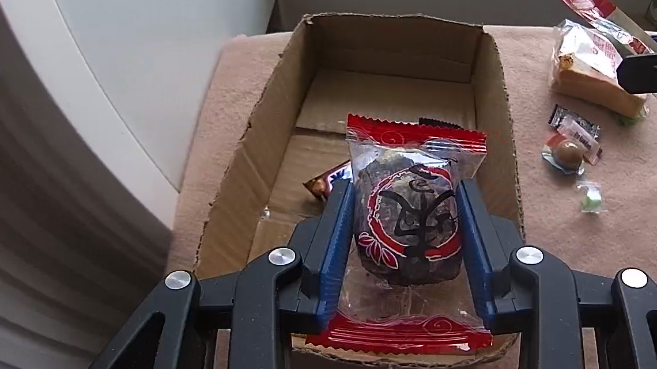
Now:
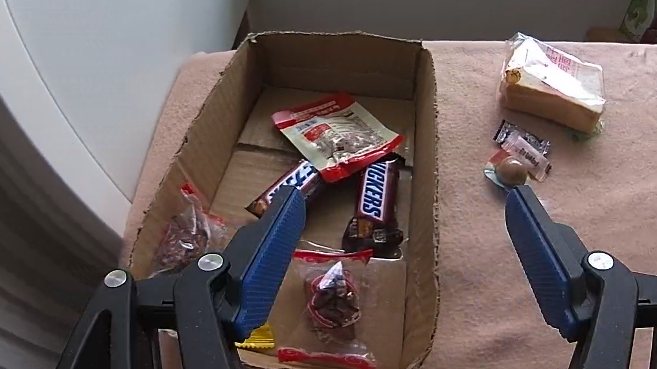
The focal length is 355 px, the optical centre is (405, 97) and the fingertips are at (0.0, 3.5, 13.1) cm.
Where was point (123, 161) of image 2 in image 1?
[169, 148]
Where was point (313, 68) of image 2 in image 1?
[370, 50]
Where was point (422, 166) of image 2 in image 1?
[493, 148]
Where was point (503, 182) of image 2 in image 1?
[561, 165]
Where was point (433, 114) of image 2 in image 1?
[503, 98]
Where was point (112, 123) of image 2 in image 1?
[158, 109]
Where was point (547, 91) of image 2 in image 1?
[597, 77]
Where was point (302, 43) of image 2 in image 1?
[360, 25]
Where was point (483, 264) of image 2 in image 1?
[548, 244]
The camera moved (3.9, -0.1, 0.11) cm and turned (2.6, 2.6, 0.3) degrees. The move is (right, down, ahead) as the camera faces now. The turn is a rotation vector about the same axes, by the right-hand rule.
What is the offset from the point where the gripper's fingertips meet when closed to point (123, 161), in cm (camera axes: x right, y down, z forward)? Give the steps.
Match in image 1: (169, 148)
Lens distortion: too large to triangulate
Depth ≈ 23.1 cm
Right of the camera ≈ -24.3 cm
Down from the camera ≈ 5.5 cm
Offset = (right, down, depth) − fingertips = (-24.3, 5.5, 23.1) − (0.0, 3.5, 13.1) = (-24.3, 2.0, 10.0) cm
Would closing now pinch that exact spot? no
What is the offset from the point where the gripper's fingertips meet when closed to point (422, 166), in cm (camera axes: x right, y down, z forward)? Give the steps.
Match in image 1: (493, 148)
Lens distortion: small
With the camera's turn undone = (493, 148) rotated by (-2.6, -2.6, -0.3) degrees = (477, 164)
Disparity in x = 477 − 422 = 55 px
Pixels from centre = 477 − 405 = 72 px
Depth = (focal length × move right − pixels from centre × move ahead) ÷ disparity = (355 × 3.9 − 72 × 0.11) ÷ 55 = (1384.5 − 7.92) ÷ 55 = 1376.58 ÷ 55 = 25.0 cm
Right of the camera = (x − centre x) × depth ÷ focal length = (422 − 405) × 25.0 ÷ 355 = 1.2 cm
Down from the camera = (y − centre y) × depth ÷ focal length = (166 − 97) × 25.0 ÷ 355 = 4.9 cm
Offset = (right, down, depth) − fingertips = (1.2, 4.9, 25.0) − (0.0, 3.5, 13.1) = (1.2, 1.4, 11.9) cm
Would closing now pinch that exact spot? no
